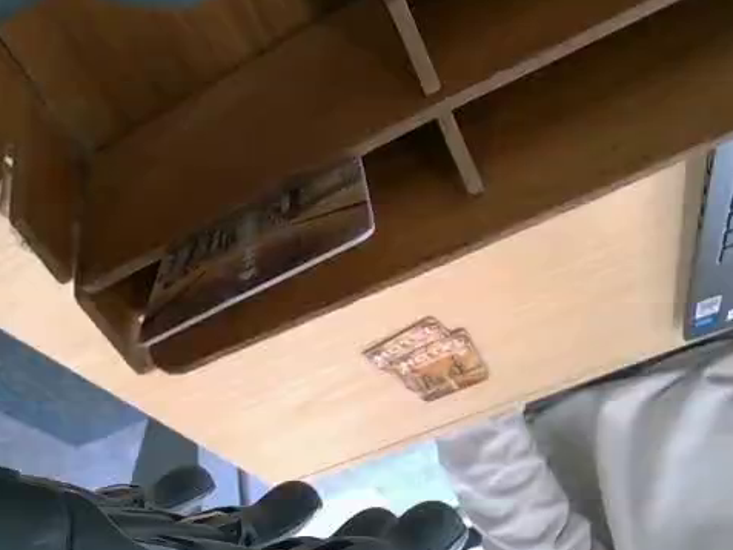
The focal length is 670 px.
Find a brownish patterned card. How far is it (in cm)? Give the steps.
Position in the image: (258, 245)
Edge pixels: (147, 300), (368, 191)
Apparent size = sqrt((368 - 147)^2 + (300 - 191)^2) = 246 px
True size ≈ 5.6 cm
Distance from the camera = focal length * true size / apparent size = 670 * 5.6 / 246 = 15.3 cm
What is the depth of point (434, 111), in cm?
14.9
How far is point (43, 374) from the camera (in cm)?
170.8
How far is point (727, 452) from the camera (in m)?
0.781
